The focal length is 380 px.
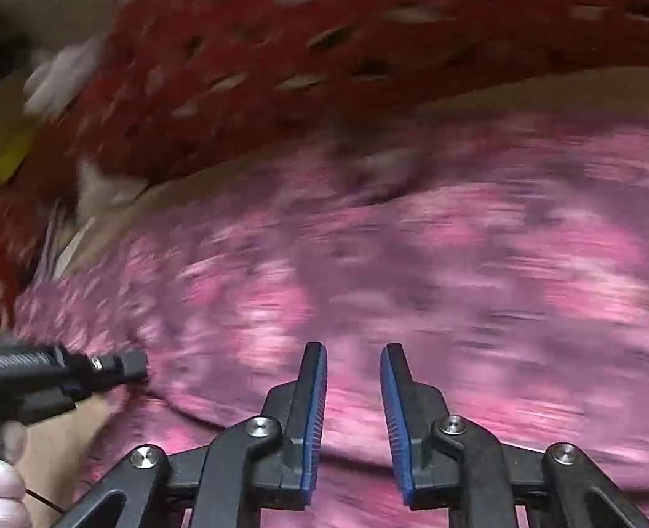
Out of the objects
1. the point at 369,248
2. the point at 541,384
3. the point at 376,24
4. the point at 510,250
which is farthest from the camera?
the point at 376,24

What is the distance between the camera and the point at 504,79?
0.293 metres

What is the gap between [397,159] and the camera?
0.242 metres

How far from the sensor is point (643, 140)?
0.152m

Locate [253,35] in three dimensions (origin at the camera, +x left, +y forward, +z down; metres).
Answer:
(0.074, 0.324, -0.226)

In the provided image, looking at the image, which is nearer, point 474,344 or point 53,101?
point 474,344

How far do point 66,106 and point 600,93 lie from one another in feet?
2.442

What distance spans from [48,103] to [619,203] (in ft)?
2.573

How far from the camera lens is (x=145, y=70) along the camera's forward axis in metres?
0.387

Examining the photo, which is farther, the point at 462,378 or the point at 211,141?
the point at 211,141

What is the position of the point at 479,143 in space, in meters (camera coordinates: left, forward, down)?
(-0.095, 0.212, -0.074)

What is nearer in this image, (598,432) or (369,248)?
(598,432)

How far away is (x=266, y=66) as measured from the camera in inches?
13.98

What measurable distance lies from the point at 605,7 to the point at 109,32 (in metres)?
0.527

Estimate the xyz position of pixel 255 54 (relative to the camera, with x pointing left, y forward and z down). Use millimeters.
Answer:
(74, 344, -215)

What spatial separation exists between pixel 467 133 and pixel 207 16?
285 mm

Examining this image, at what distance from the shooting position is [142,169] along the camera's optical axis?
560mm

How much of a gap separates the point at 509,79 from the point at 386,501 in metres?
0.345

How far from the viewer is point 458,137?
0.224 metres

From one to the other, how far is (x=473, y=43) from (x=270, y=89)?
0.219 m

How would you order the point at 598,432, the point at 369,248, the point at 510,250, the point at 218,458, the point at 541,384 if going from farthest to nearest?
the point at 369,248 → the point at 510,250 → the point at 541,384 → the point at 598,432 → the point at 218,458

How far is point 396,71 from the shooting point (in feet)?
1.068

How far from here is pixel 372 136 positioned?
0.273 meters
